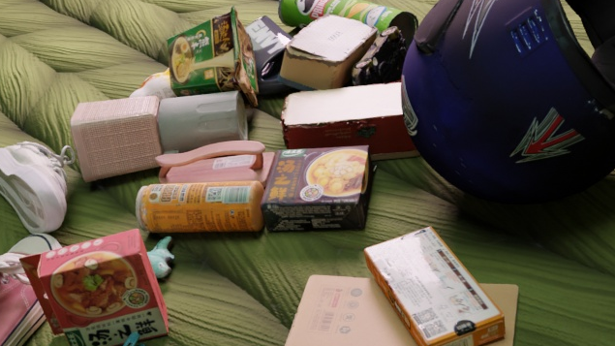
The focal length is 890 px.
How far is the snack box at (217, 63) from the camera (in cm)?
122.1
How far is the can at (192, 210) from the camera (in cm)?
103.5
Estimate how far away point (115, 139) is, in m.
1.14
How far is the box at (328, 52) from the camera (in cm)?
120.7
